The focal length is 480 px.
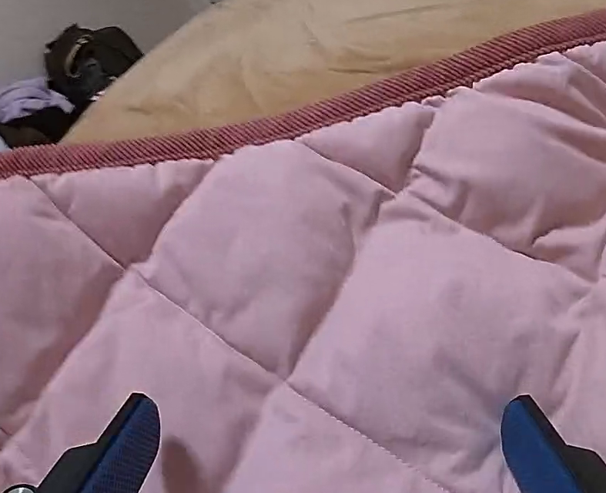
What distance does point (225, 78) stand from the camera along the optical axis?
2.331 ft

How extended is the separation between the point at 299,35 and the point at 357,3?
0.13 meters

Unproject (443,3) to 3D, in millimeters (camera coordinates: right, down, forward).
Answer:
(196, -355, 600)

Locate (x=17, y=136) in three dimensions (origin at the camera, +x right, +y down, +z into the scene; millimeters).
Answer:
(-1054, -416, 1484)

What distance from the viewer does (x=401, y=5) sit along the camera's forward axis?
66.2cm

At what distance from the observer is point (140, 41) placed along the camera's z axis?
2.57 metres

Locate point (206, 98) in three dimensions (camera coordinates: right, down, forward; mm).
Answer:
(-143, -219, 668)

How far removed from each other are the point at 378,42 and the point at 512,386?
0.53 metres

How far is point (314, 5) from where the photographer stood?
2.887 ft

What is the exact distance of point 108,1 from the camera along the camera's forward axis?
2.33m

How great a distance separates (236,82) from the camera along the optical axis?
0.67 meters

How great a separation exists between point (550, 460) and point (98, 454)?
9.3cm

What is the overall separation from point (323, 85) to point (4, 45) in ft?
6.66

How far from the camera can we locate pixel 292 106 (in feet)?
1.67

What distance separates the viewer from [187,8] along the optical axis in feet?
9.71

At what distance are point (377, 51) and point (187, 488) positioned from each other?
53.4 centimetres

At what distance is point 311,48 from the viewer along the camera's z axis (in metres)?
0.65
